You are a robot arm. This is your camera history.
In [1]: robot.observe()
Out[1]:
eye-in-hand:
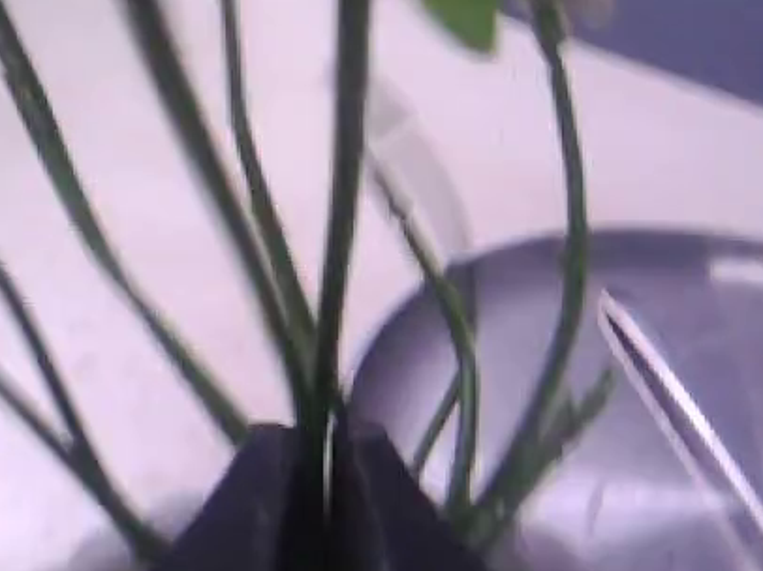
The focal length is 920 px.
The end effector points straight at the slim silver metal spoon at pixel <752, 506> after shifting 12.9 centimetres to the right and 9.7 centimetres down.
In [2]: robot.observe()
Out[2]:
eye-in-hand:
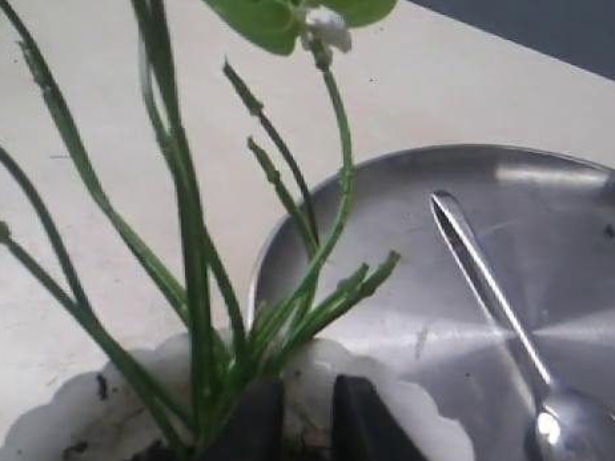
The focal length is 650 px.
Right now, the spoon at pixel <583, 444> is 17.2 centimetres from the gripper tips.
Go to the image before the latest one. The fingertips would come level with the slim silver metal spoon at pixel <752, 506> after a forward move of 12.8 centimetres.
